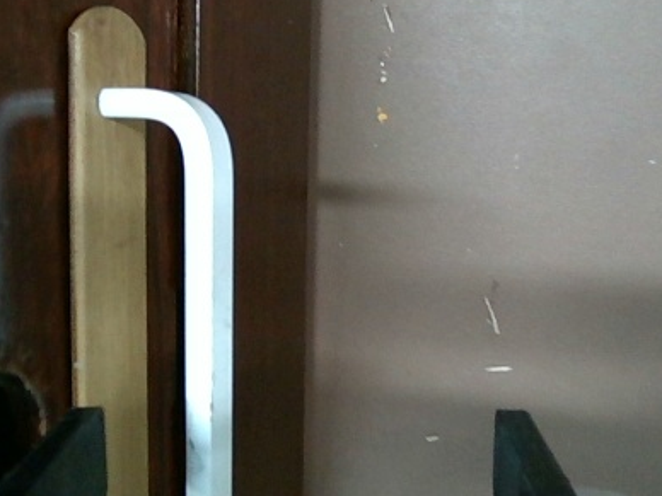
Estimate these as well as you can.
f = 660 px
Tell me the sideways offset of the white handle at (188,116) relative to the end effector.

2.7 centimetres left

